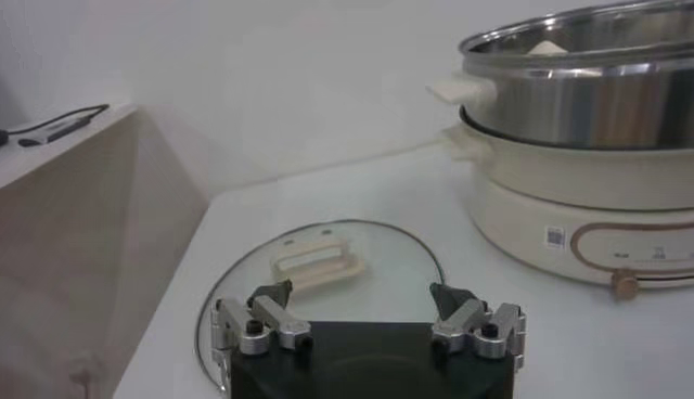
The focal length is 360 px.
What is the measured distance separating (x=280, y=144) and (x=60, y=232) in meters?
0.499

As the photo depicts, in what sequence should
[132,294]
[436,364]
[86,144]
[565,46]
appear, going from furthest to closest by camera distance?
1. [132,294]
2. [86,144]
3. [565,46]
4. [436,364]

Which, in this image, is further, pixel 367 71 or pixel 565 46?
pixel 367 71

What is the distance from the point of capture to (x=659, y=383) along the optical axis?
0.864ft

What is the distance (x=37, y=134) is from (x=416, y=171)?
0.551 m

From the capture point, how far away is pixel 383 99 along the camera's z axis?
0.662 meters

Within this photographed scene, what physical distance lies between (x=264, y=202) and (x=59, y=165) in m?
0.404

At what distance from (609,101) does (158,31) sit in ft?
2.072

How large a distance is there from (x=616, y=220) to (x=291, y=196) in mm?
470

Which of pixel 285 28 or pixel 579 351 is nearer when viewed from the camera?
pixel 579 351

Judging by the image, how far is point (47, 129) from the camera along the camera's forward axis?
46.7 cm

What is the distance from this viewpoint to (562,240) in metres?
0.336

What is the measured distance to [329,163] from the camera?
712 mm

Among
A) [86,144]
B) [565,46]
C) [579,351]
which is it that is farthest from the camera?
[86,144]

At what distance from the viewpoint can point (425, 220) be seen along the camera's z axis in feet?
1.629

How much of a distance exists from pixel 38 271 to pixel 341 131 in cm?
72.6

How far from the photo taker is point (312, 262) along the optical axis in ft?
1.281

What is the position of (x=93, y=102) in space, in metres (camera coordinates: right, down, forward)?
(-0.449, -0.174, 0.622)

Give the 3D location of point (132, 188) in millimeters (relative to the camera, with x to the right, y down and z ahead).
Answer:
(-428, -26, 702)

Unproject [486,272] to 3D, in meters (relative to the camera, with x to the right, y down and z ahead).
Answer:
(0.151, 0.079, 0.392)

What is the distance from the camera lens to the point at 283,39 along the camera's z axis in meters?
0.601

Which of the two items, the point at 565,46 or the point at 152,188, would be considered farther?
the point at 152,188

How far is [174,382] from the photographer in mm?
342
